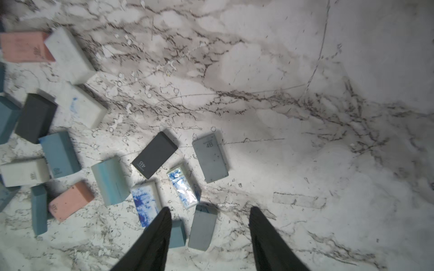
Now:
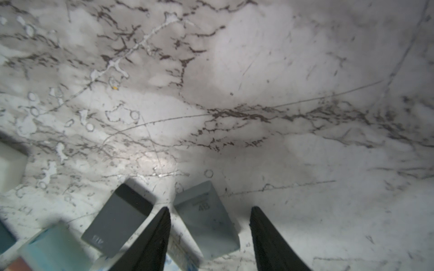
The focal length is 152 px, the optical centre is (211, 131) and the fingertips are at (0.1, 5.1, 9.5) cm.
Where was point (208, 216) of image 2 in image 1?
[211, 151]
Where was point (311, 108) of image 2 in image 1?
[270, 95]
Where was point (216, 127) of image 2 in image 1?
[220, 101]
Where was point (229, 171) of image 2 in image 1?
[225, 128]
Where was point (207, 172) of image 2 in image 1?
[212, 128]
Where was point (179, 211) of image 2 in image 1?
[195, 148]
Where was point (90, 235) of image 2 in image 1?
[138, 161]
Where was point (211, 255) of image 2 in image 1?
[211, 179]
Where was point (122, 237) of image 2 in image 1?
[157, 164]
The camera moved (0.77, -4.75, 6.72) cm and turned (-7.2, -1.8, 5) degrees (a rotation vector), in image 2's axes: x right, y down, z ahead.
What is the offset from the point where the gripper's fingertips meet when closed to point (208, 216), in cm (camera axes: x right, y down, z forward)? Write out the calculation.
Match in image 1: (211, 151)
Lens distortion: small
Without the rotation = (211, 151) rotated by (7.2, 1.8, -5) degrees = (217, 132)
Shift in y = 132 - 216 = -84 px
Pixels from centre = 132 - 131 = 1 px
Depth = (focal length × move down - pixels from centre × move ahead) / shift = (152 × (-4.75) - 1 × 6.72) / (-84) = (-722 - 6.72) / (-84) = -728.72 / (-84) = 8.7 cm
Right of the camera ≈ -0.2 cm
Down from the camera ≈ 4.6 cm
From the fingertips = (right, down, depth) - fingertips = (-0.2, 4.6, 8.7) - (0.1, 5.1, 9.5) = (-0.3, -0.5, -0.8) cm
Would closing now pinch that exact spot? yes
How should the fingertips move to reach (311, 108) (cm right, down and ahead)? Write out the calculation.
Match in image 1: (270, 95)
Lens distortion: small, but non-square pixels can throw off triangulation
Depth by eye ≈ 8.2 cm
Right of the camera = (x - centre x) × depth / focal length = (311 - 211) × 8.2 / 152 = 5.4 cm
Down from the camera = (y - centre y) × depth / focal length = (108 - 131) × 8.2 / 152 = -1.2 cm
From the fingertips = (right, down, depth) - fingertips = (5.4, -1.2, 8.2) - (0.1, 5.1, 9.5) = (5.3, -6.3, -1.3) cm
Would closing now pinch that exact spot? no
